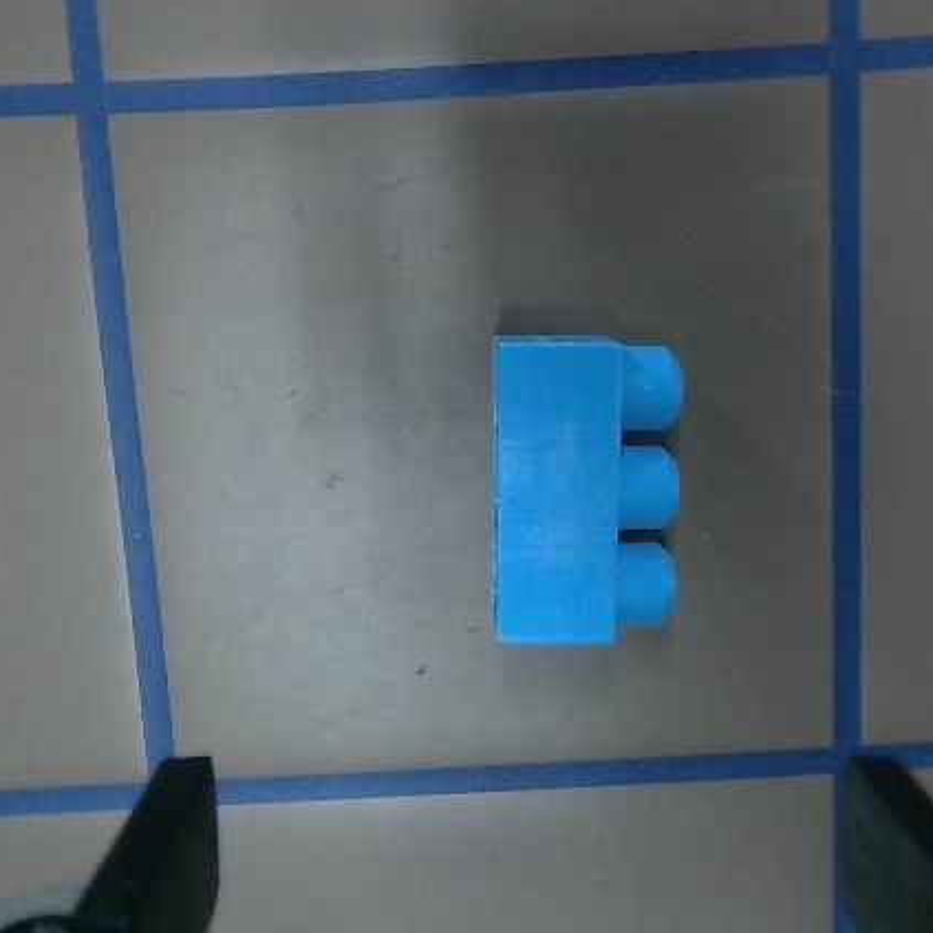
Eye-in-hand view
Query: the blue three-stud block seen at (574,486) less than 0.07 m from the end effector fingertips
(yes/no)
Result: No.
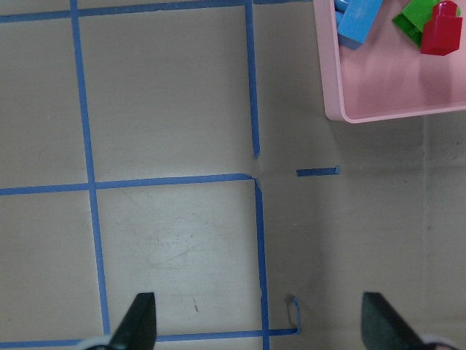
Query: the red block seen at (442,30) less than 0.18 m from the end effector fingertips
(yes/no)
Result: No.
